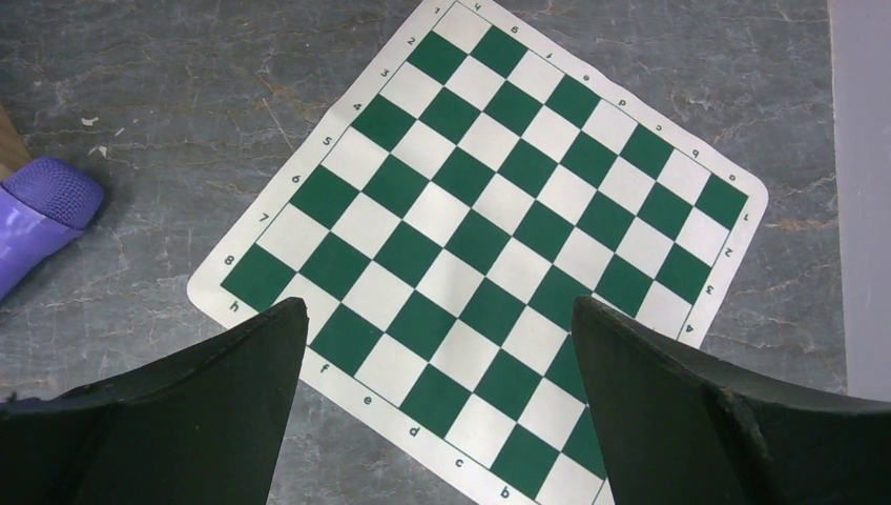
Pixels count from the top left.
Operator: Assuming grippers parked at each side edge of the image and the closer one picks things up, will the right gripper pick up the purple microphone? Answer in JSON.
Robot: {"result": "no"}
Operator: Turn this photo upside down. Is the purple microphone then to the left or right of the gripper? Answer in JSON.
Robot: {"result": "right"}
